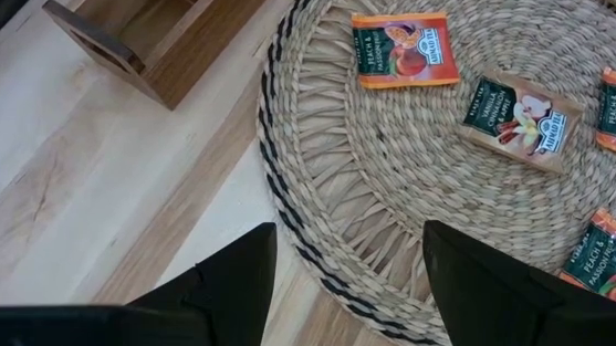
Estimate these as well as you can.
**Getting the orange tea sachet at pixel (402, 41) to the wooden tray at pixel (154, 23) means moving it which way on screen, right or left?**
left

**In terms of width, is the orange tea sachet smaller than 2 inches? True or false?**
False

